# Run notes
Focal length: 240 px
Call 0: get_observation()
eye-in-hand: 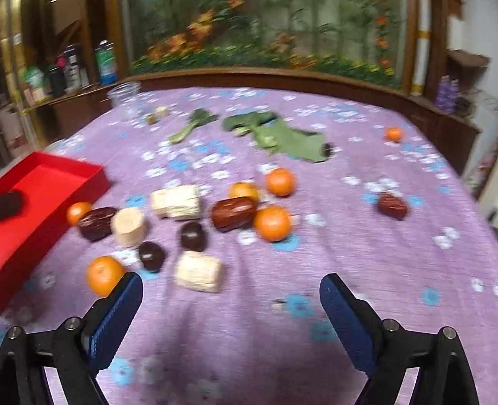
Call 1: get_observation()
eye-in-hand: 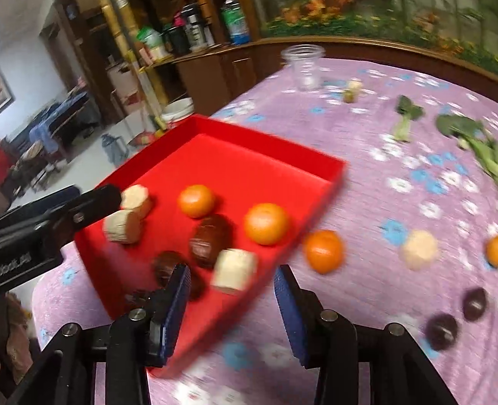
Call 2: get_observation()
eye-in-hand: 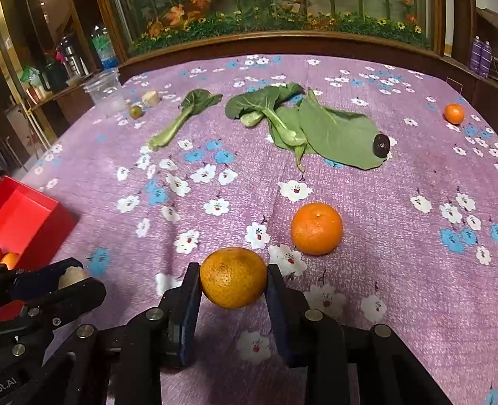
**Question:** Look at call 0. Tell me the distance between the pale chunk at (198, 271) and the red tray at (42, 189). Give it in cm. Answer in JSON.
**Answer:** {"value_cm": 32.0}

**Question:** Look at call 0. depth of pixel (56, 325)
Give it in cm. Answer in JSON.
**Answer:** {"value_cm": 13.2}

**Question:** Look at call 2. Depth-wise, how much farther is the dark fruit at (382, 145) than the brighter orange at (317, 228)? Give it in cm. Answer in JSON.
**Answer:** {"value_cm": 6.4}

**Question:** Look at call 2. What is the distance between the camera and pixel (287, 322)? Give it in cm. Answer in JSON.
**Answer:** {"value_cm": 7.6}

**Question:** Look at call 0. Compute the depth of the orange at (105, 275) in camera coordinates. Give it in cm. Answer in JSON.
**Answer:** {"value_cm": 15.2}

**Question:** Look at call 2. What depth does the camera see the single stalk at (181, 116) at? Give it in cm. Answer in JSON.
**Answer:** {"value_cm": 29.5}

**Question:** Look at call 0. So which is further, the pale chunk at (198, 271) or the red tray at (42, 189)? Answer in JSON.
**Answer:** {"value": "red tray"}

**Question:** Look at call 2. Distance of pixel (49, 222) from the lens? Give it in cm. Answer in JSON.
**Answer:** {"value_cm": 16.4}

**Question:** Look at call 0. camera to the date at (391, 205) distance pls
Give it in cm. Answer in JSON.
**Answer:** {"value_cm": 23.8}

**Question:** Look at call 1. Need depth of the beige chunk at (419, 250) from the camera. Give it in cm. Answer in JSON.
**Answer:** {"value_cm": 14.7}

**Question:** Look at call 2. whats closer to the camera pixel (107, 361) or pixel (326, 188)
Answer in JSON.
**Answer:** {"value": "pixel (107, 361)"}

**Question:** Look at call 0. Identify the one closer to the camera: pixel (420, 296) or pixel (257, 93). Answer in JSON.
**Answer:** {"value": "pixel (420, 296)"}

